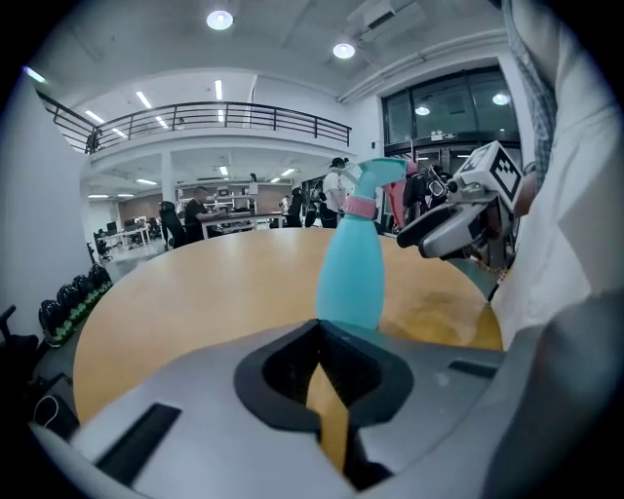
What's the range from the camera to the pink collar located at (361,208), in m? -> approximately 0.108 metres
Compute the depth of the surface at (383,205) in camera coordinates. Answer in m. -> approximately 3.679 metres
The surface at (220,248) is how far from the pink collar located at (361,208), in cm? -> approximately 51.6 centimetres
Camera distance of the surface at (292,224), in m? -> approximately 2.571 metres
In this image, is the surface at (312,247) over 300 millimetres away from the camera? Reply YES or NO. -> YES
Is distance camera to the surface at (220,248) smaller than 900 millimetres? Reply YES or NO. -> YES
